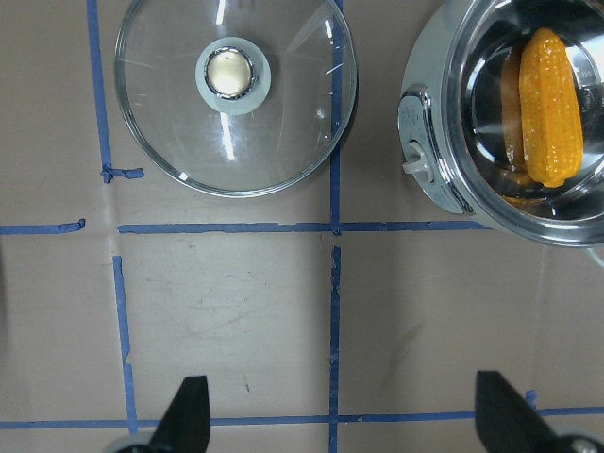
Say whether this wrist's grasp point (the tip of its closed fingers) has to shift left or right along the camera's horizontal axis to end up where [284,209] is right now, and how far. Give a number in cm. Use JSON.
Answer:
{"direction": "left", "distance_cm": 3.5}

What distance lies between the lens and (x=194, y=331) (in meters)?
0.50

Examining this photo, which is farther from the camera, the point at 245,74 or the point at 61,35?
the point at 61,35

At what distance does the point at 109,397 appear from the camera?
513mm

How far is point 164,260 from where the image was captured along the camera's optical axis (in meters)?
0.48

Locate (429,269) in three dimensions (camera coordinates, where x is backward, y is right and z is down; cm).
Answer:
(-49.2, 13.9, 4.9)

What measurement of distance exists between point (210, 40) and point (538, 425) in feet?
1.41

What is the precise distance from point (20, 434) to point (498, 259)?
0.60 m

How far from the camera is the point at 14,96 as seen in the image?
438 millimetres

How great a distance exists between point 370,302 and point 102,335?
30.7cm

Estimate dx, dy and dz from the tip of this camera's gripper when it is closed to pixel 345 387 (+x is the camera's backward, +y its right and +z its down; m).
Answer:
(-0.360, 0.036, 0.134)

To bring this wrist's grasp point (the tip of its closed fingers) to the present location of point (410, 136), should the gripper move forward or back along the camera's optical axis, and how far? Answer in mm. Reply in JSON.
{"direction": "forward", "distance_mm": 221}

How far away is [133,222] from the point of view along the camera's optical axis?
0.47m

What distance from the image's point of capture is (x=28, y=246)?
47.1 cm

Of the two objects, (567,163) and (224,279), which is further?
(224,279)

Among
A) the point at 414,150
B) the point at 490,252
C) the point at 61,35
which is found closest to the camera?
the point at 414,150

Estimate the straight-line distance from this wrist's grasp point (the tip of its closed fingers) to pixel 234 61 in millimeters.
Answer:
308

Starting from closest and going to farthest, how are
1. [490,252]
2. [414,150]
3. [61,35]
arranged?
[414,150] < [61,35] < [490,252]

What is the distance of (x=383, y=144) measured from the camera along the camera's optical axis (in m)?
0.46

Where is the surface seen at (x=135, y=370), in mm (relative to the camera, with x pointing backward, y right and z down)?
(-507, -198, 168)

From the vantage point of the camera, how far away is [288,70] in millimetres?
442

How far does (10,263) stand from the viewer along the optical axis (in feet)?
1.56

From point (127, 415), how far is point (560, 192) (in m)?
0.53

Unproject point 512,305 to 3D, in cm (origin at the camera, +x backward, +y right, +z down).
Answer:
(-50.5, 23.9, 9.2)

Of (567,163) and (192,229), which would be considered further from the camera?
(192,229)

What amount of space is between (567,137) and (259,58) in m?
0.28

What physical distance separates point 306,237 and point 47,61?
315mm
